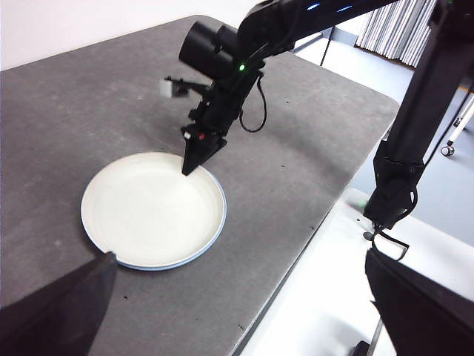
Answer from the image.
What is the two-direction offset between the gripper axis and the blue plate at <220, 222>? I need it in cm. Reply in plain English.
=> Go 3.7 centimeters left and 18.8 centimeters down.
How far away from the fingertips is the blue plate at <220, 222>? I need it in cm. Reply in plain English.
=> 42.6 centimeters.
